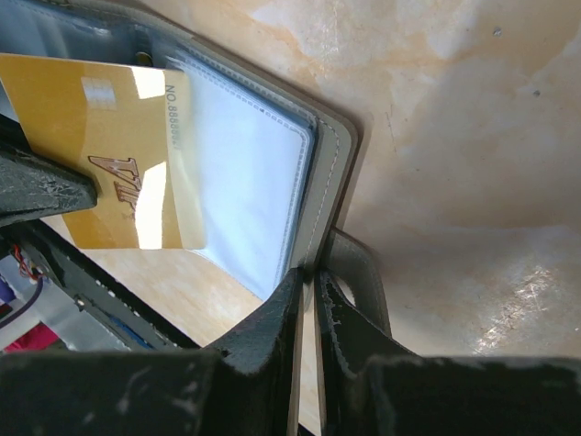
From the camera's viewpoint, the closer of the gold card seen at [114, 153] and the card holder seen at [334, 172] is the card holder.
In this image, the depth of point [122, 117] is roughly 13.2cm.
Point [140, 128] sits 13.5cm from the camera.
